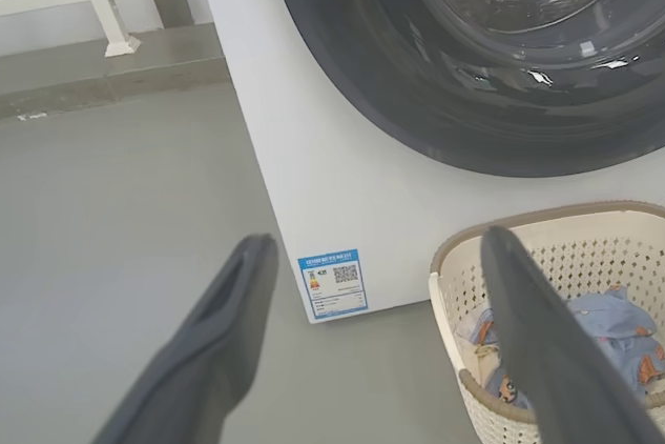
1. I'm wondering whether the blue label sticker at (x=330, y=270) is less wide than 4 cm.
no
